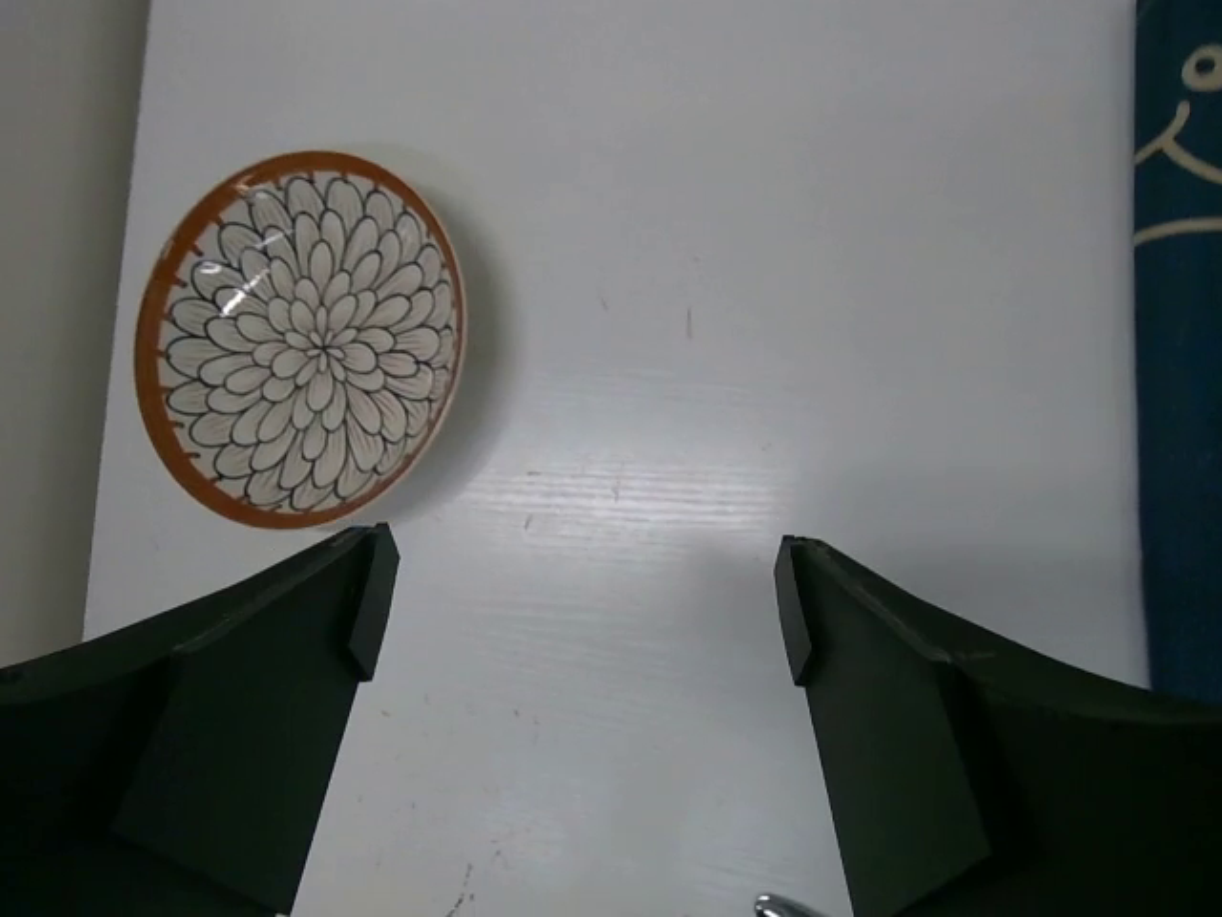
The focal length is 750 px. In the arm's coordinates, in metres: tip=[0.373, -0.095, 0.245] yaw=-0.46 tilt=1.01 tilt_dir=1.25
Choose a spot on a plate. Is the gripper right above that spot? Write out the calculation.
Plate: pixel (302, 325)
Going straight down, the gripper lands at: (700, 553)
Gap right in the image ≈ -0.227 m
Gap up in the image ≈ 0.129 m
Image right, in the arm's axes = (cos(yaw), sin(yaw)) = (cos(-0.46), sin(-0.46)) = (0.896, -0.444)
Image up, in the arm's axes = (-sin(yaw), cos(yaw)) = (0.444, 0.896)
Move = gap right × image right + gap up × image up = -0.227 × (0.896, -0.444) + 0.129 × (0.444, 0.896) = (-0.146, 0.216) m
New position = tip + move = (0.373, -0.095) + (-0.146, 0.216) = (0.227, 0.121) m
Distance to move = √((-0.146)² + 0.216²) = 0.261 m
Lined up (within 0.02 m)? 0.261 ≥ 0.02, so no
